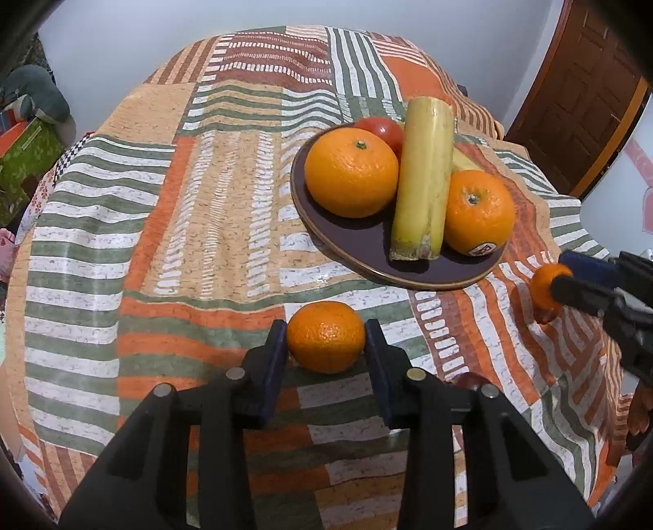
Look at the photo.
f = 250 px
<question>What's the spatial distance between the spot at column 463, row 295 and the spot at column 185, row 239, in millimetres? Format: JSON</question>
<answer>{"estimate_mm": 194}</answer>
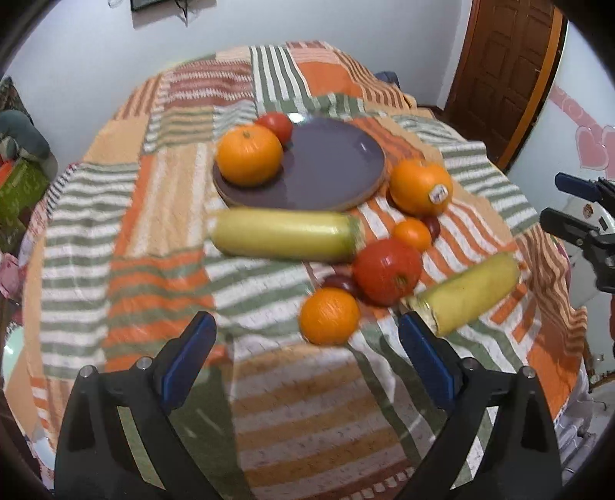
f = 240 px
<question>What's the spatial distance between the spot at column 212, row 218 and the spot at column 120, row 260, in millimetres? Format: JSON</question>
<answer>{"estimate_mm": 105}</answer>
